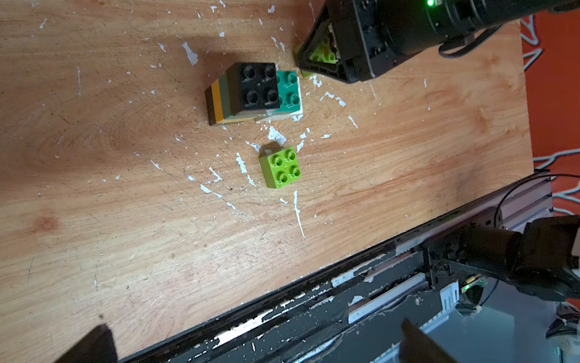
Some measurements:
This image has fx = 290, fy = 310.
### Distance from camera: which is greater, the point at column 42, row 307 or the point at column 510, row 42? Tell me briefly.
The point at column 510, row 42 lies farther out.

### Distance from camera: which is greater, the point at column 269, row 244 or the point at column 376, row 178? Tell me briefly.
The point at column 376, row 178 lies farther out.

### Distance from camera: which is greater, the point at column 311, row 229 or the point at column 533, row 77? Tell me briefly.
The point at column 533, row 77 lies farther out.

